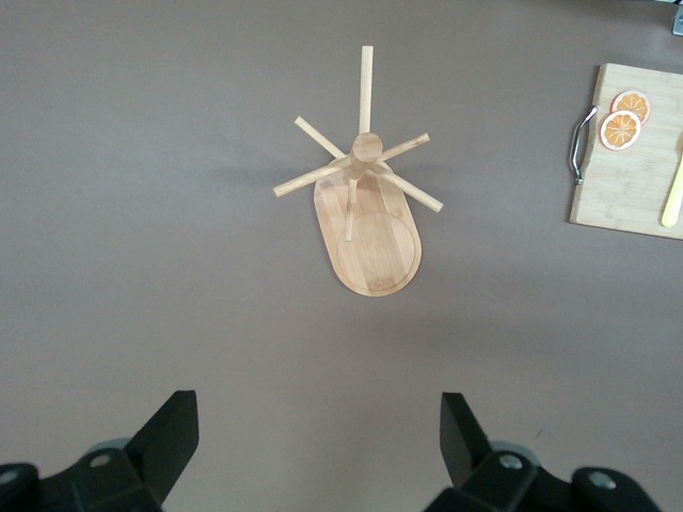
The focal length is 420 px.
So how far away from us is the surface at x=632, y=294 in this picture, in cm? 66.3 centimeters
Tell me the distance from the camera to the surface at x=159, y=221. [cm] 61.9 centimeters
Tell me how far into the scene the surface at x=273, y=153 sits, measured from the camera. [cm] 61.5 centimeters
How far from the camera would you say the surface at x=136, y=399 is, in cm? 65.0 centimeters
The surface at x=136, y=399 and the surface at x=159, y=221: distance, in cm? 28.5 centimeters
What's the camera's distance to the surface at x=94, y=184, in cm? 60.9 centimeters
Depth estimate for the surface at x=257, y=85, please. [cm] 60.3 centimeters
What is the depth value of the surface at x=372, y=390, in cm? 66.3 centimeters
